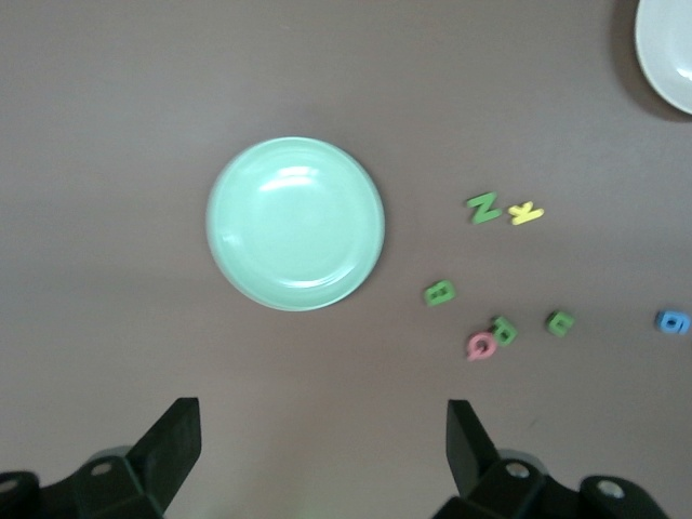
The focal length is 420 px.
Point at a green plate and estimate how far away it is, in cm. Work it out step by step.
Pixel: (296, 215)
Edge pixels: (207, 223), (383, 223)
Span in the image = 383 - 207 = 176 px
Actual span ≈ 20.4 cm
Distance from the camera = focal length * actual span / span in the image = 420 * 20.4 / 176 = 48.7 cm
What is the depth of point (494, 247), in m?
0.498
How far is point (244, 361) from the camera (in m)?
0.549
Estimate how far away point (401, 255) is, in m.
0.507
